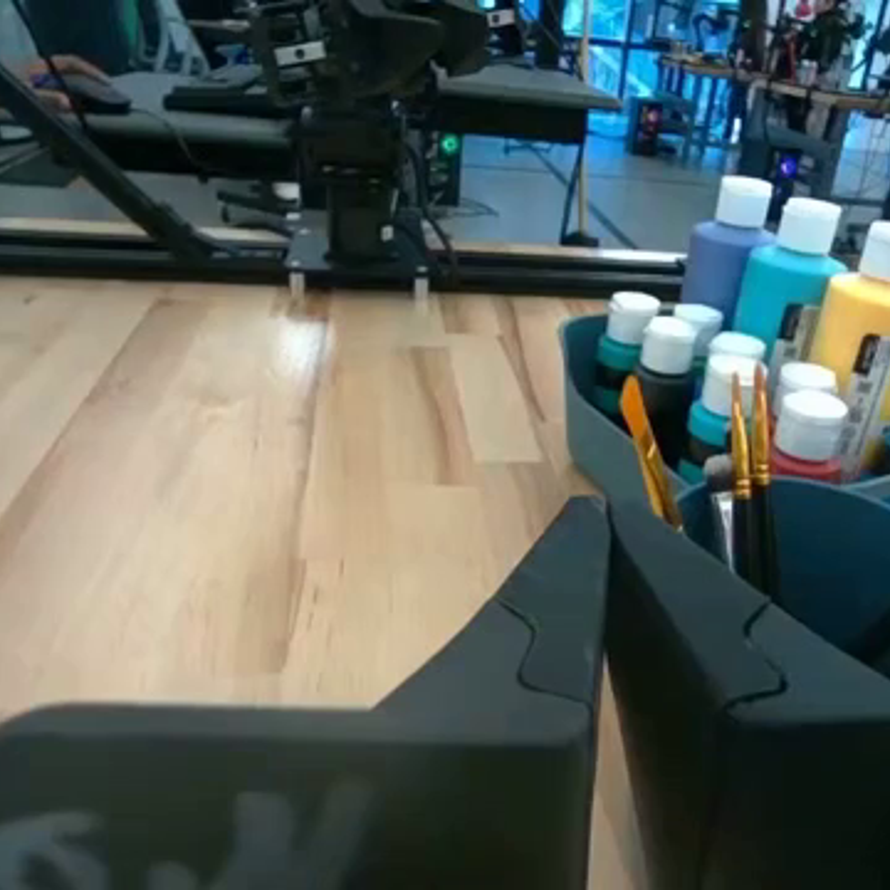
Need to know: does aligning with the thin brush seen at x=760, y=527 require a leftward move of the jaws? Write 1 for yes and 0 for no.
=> 0
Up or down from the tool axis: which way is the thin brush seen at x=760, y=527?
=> down
